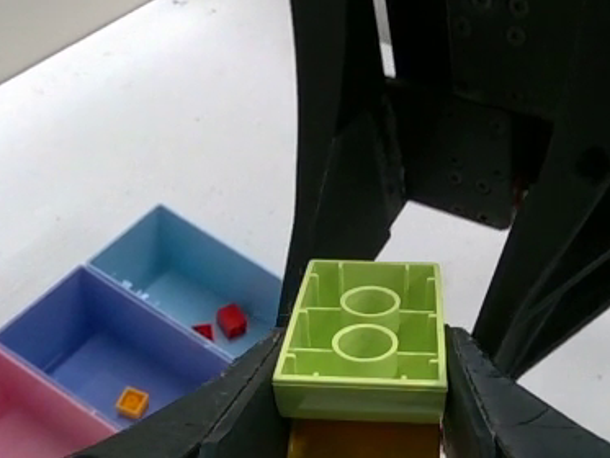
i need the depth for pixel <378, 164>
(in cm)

19.9

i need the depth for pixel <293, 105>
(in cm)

70.2

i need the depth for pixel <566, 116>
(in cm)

13.8

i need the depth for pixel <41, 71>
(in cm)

68.5

